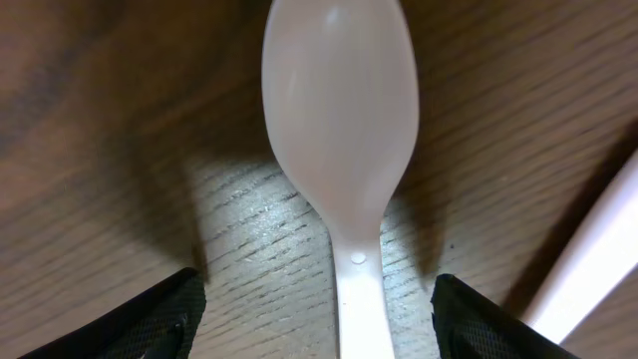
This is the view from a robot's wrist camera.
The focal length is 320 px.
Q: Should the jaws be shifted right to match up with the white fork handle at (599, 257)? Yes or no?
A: Yes
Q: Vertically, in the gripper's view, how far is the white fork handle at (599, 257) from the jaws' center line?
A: Up by 12 millimeters
